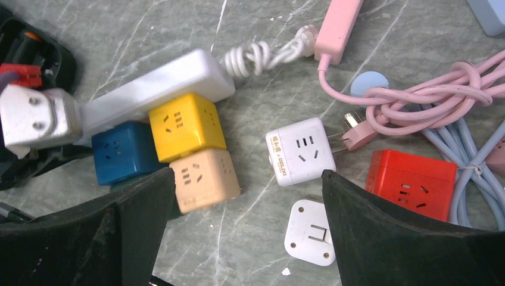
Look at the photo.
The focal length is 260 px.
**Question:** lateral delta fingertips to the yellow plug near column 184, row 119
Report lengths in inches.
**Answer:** Left by 2.8 inches.

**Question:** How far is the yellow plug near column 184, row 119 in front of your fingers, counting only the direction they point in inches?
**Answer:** 4.3 inches.

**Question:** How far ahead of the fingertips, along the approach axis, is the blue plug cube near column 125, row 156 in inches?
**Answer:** 3.5 inches.

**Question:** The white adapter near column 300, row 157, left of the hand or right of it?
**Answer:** Right.

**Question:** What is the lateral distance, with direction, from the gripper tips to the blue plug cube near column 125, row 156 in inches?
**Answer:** Left by 5.5 inches.

